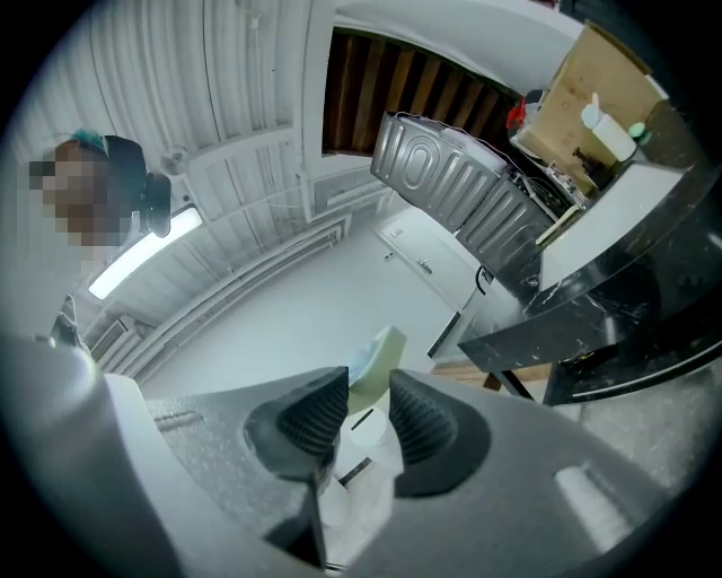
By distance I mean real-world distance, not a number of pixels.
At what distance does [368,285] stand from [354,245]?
0.76 metres

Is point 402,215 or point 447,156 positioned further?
point 402,215

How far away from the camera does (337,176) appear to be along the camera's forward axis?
2.06 meters

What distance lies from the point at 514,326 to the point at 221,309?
9.088 feet

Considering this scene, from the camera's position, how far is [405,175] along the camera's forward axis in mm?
1079

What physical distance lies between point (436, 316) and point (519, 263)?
2077 mm

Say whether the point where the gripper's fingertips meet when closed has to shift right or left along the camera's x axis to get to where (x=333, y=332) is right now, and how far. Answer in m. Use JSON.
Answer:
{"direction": "left", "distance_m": 0.403}

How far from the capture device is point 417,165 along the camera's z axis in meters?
0.97

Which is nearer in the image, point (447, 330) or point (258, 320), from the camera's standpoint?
point (258, 320)

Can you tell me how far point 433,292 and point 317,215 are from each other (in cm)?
212.8

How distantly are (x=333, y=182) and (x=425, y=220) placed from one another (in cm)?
224.8

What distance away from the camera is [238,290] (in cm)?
201.7

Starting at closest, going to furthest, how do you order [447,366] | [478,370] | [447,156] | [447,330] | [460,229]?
1. [447,156]
2. [460,229]
3. [478,370]
4. [447,366]
5. [447,330]

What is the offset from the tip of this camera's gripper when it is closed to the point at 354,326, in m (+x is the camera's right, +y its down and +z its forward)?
(-0.125, 0.516, 2.137)

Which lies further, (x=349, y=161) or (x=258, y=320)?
(x=258, y=320)

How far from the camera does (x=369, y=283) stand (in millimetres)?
2562

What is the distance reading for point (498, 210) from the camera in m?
0.78

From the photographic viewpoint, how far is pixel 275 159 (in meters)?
1.43

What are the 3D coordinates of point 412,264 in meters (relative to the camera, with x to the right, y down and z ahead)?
(0.821, -0.342, 2.858)

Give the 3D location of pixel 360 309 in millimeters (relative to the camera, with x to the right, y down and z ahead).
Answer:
(-59, 355, 2360)

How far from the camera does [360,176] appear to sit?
7.557 feet

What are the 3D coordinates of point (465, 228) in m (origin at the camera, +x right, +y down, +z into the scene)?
(0.663, -0.369, 0.998)

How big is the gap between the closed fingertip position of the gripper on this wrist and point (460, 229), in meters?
1.21

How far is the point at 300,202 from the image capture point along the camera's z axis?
2.09 metres

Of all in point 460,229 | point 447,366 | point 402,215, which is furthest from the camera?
point 402,215

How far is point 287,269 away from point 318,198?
44.84 inches

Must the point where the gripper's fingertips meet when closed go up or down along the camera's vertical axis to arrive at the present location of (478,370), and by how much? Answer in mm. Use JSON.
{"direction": "down", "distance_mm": 702}
